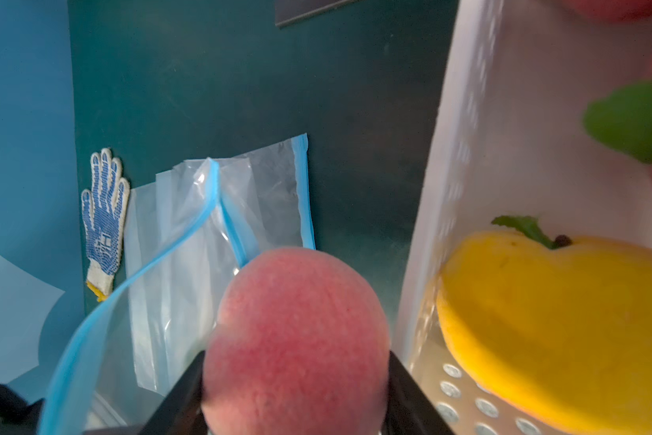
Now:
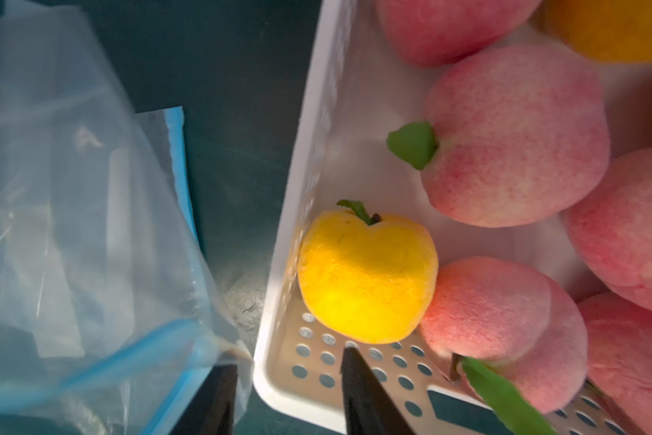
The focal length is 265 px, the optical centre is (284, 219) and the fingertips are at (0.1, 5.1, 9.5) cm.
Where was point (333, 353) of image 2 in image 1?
[495, 429]
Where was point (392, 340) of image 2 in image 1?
out of view
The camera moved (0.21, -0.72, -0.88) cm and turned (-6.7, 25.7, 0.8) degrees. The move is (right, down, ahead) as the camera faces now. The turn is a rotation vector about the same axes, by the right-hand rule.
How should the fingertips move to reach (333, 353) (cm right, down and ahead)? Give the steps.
Match in image 1: (495, 429)
Lens distortion: small
Corrected for the turn = (495, 429) rotated by (6.7, -25.7, -0.8) degrees = (339, 348)
Shift in x = 339 - 333 = 6 px, too small to triangulate
Estimated depth ≈ 15.9 cm
Right of the camera ≈ 2.9 cm
Down from the camera ≈ 7.5 cm
From the fingertips = (right, down, depth) - fingertips = (2.9, 7.5, 15.9) - (0.1, 5.1, 9.5) = (2.8, 2.4, 6.4) cm
Between the fingers? no
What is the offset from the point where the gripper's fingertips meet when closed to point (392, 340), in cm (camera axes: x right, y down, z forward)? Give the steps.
Match in image 1: out of view, so can't triangulate
Estimated depth ≈ 13.6 cm
Right of the camera ≈ 5.5 cm
Down from the camera ≈ 5.8 cm
From the fingertips = (right, down, depth) - fingertips = (5.5, 5.8, 13.6) - (0.1, 5.1, 9.5) = (5.4, 0.7, 4.1) cm
Between the fingers? no
